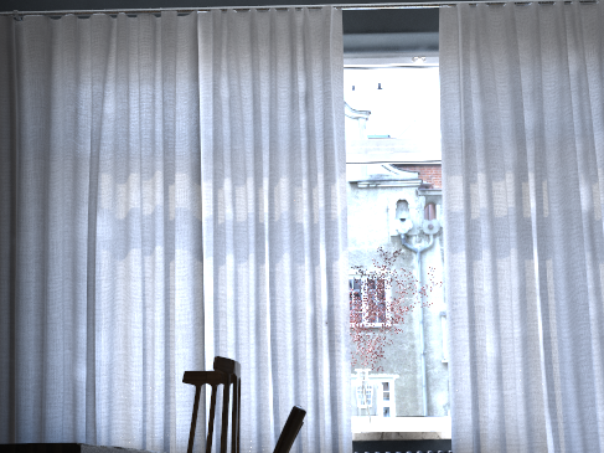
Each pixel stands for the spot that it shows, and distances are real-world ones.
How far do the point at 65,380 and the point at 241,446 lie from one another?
2.73ft

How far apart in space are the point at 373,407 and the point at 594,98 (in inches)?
68.1

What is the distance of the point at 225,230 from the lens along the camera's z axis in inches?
194

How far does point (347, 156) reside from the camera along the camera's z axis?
17.8 ft

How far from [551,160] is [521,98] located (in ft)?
1.02

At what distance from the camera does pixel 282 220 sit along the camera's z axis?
4964mm

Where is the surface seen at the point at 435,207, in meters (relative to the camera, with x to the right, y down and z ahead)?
(0.65, -0.09, 5.39)

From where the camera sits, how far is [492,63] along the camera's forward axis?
513cm

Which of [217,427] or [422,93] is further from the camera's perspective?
[422,93]

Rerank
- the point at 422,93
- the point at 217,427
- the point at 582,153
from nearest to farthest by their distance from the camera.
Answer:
1. the point at 217,427
2. the point at 582,153
3. the point at 422,93

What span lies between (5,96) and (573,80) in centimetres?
259

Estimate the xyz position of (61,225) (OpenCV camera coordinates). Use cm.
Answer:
(-109, -1, 495)

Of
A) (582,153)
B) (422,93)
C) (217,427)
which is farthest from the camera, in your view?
(422,93)

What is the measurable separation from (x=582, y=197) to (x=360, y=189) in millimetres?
1049

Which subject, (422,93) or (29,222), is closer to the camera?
(29,222)

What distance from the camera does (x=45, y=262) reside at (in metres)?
4.90

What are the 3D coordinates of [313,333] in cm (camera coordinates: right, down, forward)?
(5, 47, 483)

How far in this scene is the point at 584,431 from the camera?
4746 millimetres

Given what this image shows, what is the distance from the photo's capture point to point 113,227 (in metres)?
4.95

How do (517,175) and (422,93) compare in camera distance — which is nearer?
(517,175)

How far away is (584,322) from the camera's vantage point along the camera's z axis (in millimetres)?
4840

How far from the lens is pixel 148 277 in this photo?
16.1 ft

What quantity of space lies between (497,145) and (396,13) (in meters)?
0.86
